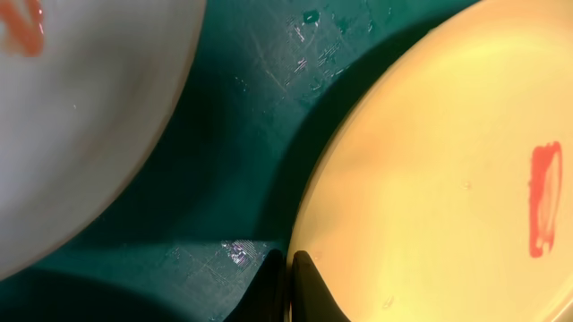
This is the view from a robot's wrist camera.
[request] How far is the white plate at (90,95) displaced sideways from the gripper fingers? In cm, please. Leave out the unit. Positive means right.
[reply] -5.2
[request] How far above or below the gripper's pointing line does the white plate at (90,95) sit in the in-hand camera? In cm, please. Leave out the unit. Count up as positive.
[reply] +5.4
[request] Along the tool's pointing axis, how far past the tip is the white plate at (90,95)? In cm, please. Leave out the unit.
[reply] 0.6
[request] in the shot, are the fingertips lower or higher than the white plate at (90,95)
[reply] lower
